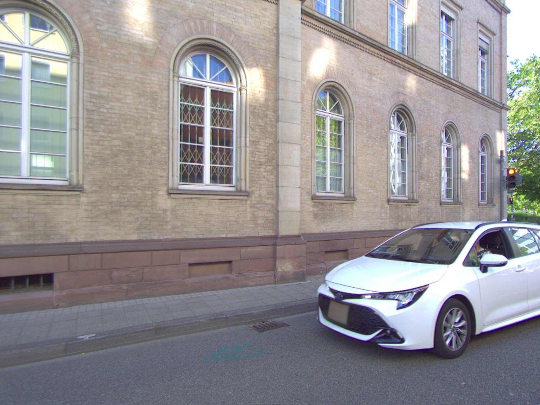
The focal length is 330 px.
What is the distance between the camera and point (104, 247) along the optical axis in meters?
5.46

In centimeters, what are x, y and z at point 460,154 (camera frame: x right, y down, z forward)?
(718, -176, 1236)

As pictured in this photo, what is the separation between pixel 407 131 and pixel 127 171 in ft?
27.8

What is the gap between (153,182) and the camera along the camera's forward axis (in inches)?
232

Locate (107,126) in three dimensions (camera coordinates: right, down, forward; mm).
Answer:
(-2675, -1212, 5569)

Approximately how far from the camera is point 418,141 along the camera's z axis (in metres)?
10.6

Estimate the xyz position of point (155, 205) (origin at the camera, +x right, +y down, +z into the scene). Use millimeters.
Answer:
(-2019, 49, 5920)

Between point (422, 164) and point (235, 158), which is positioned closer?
point (235, 158)

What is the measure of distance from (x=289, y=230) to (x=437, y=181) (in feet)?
23.0

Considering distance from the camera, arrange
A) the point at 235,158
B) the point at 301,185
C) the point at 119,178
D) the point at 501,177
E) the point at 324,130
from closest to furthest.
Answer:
the point at 119,178 → the point at 235,158 → the point at 301,185 → the point at 324,130 → the point at 501,177

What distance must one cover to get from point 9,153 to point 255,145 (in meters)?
4.16

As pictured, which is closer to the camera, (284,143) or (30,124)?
(30,124)

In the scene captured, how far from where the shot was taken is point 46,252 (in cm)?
513

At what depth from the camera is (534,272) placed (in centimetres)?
446

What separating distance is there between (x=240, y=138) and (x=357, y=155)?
148 inches

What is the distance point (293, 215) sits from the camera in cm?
706

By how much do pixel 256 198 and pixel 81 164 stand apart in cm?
311

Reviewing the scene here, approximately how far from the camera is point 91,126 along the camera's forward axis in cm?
546

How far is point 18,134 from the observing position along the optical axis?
5217mm

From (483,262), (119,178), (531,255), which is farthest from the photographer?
(119,178)

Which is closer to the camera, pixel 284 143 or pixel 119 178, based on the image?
pixel 119 178

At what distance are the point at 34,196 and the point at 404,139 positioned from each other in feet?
31.9

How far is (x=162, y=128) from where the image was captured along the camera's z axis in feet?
19.6
